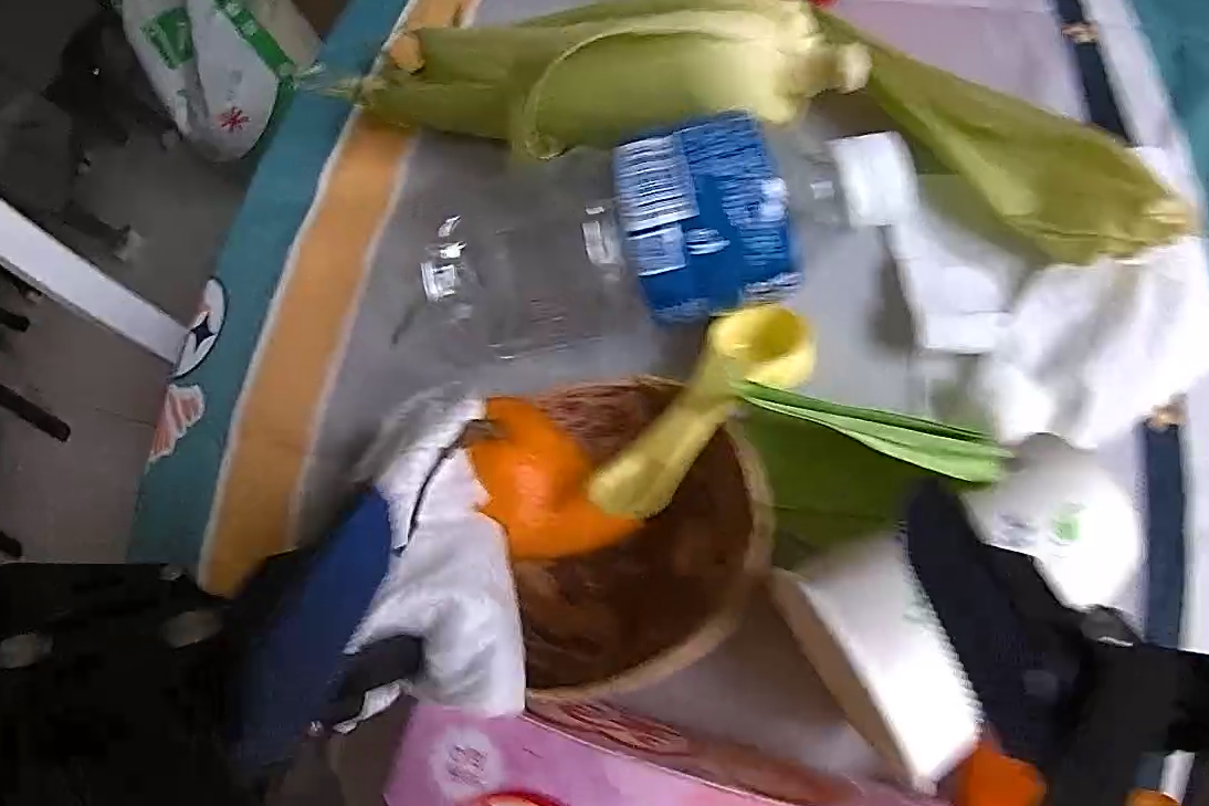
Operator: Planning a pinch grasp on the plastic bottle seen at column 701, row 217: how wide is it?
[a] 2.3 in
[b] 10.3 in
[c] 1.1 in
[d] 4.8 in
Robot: a
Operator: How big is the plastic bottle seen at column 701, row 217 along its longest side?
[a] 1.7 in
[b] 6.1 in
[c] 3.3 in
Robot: b
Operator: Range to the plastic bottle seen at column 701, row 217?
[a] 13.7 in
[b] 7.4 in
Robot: b
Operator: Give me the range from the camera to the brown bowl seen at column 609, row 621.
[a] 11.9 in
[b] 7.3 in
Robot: b
